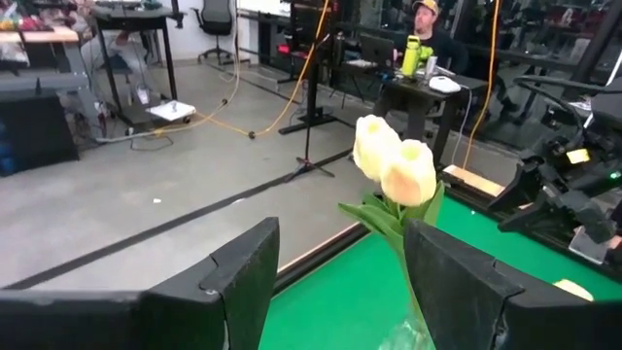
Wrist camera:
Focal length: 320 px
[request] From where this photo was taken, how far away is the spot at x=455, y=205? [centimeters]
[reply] 72 cm.
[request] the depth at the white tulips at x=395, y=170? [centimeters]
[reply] 19 cm.
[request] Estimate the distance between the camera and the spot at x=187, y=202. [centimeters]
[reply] 207 cm.
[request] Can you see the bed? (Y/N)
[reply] N.
